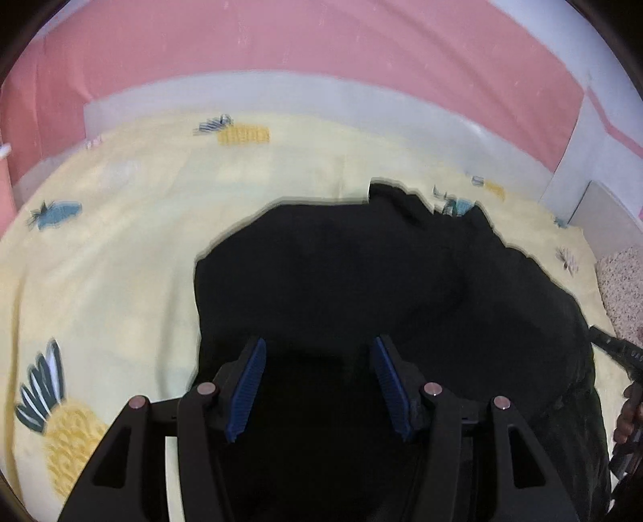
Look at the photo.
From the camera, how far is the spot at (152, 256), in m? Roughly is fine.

0.22 meters

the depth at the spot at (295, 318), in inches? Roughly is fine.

6 inches

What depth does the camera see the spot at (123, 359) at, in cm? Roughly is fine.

14 centimeters

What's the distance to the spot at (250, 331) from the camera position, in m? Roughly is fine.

0.14 meters

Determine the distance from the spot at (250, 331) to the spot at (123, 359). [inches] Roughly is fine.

5 inches

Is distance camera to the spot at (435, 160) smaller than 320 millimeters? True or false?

false

